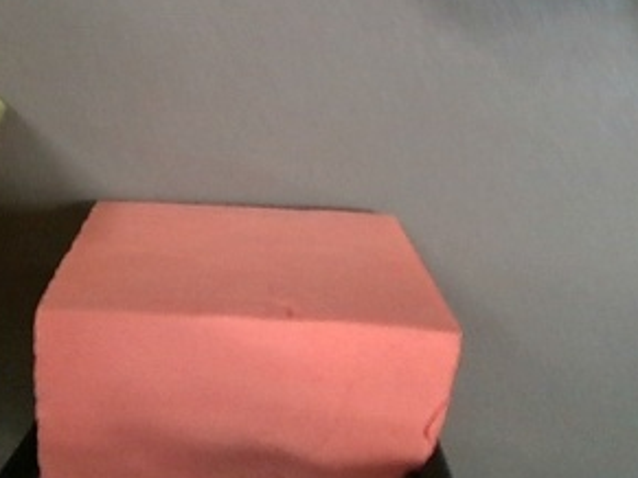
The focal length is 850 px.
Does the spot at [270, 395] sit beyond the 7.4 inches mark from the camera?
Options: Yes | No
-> No
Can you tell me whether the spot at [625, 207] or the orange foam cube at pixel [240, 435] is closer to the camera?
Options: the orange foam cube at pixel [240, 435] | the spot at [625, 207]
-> the orange foam cube at pixel [240, 435]
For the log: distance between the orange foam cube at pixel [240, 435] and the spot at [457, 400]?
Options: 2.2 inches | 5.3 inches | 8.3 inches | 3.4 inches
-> 3.4 inches
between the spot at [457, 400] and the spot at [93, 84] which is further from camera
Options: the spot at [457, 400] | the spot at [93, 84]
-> the spot at [457, 400]
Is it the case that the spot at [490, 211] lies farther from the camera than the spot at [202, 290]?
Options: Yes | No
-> Yes
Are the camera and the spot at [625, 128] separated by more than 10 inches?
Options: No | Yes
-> No
